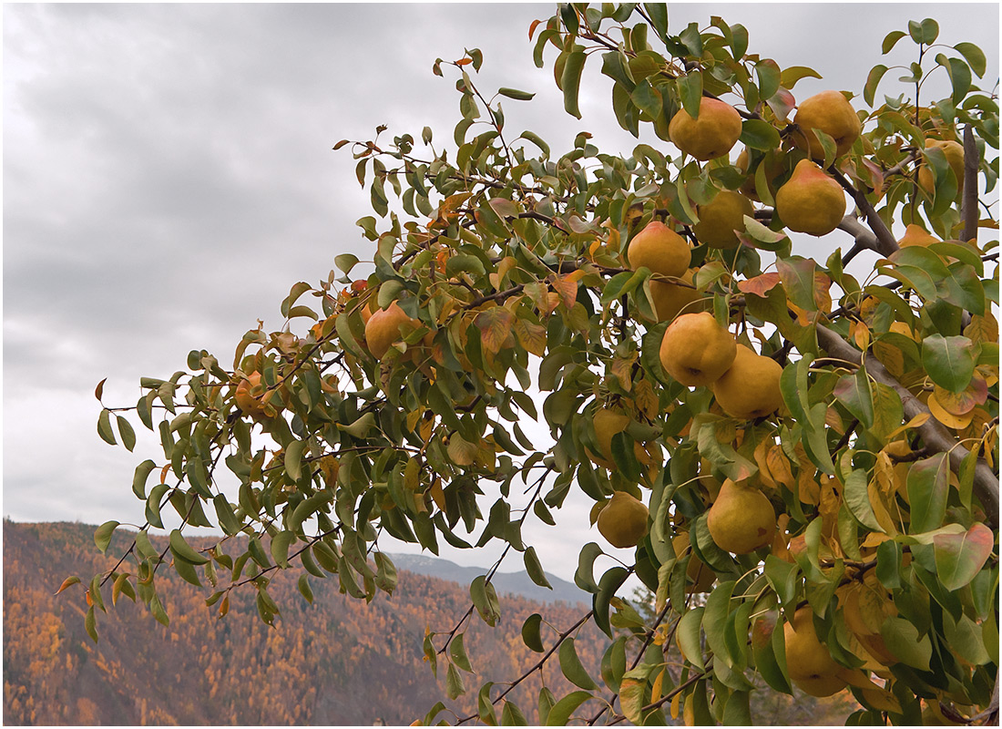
Q1. open gripper how much for the ripe pear on branch at column 707, row 129? Reply in plain English.
A1. The ripe pear on branch at column 707, row 129 measures 7.0 cm across.

Q2. How long is the yellow pear at column 810, row 657, as best you can tell? Reply in plain English.
A2. From one end to the other, the yellow pear at column 810, row 657 is roughly 8.1 cm.

Q3. 10 cm wide hole, the orange-tinged pear at column 697, row 349 pass or not
A3. yep

Q4. how long the green leaf at column 719, row 621 in real life
Reply in plain English.
A4. Measured end to end, the green leaf at column 719, row 621 is approximately 6.6 cm.

